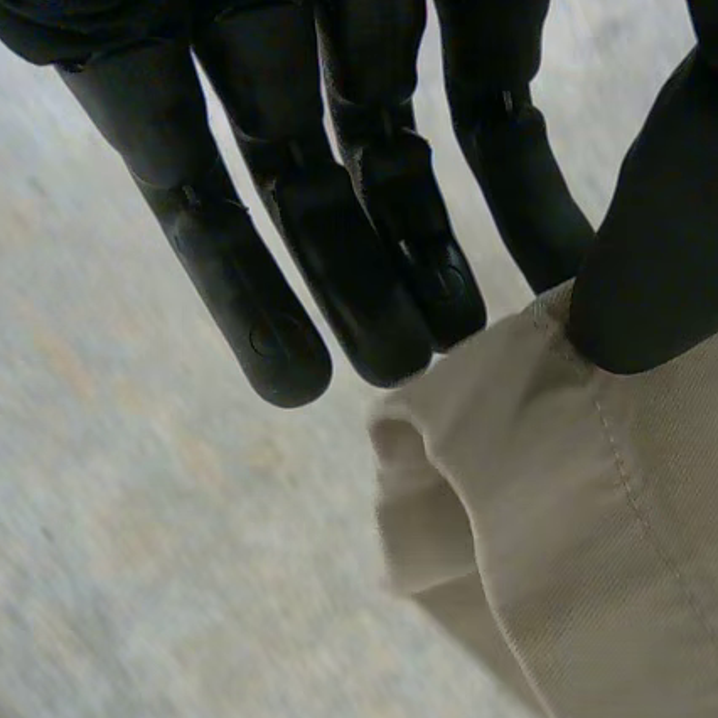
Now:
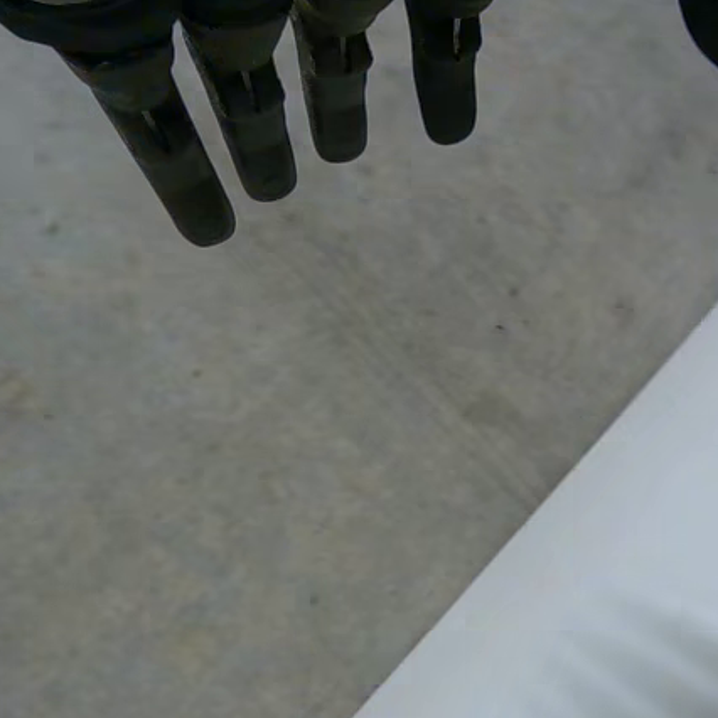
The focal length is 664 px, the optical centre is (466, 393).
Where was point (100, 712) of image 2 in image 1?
out of view
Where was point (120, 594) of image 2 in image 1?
[330, 653]
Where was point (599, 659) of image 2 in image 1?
out of view
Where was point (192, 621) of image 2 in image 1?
[389, 689]
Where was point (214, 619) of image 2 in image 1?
[408, 691]
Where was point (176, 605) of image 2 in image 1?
[376, 673]
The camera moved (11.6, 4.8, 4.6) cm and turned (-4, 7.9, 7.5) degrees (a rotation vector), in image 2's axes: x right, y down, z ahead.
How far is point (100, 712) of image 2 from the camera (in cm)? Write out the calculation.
Match in image 1: out of view, so can't triangulate
Depth by eye ≈ 55.2 cm
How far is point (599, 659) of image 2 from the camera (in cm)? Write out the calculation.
Match in image 1: out of view, so can't triangulate
Depth by eye ≈ 38.2 cm
